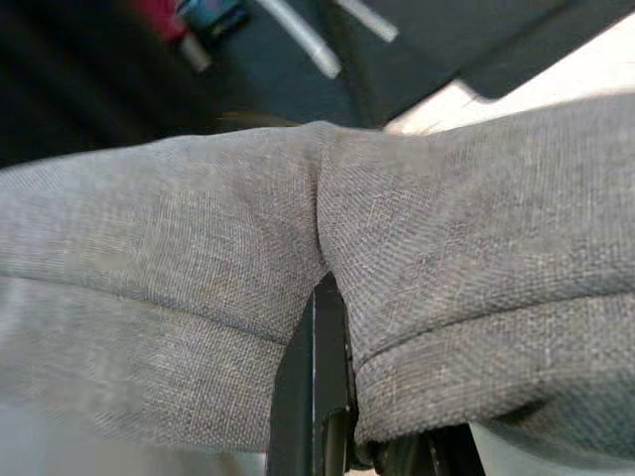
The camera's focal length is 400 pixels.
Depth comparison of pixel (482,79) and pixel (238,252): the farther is pixel (482,79).
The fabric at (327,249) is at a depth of 98 millimeters.
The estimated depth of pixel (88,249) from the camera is 109 millimeters.
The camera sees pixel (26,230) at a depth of 114 millimeters.
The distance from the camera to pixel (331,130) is 140 millimeters.
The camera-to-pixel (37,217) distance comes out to 115 millimeters.
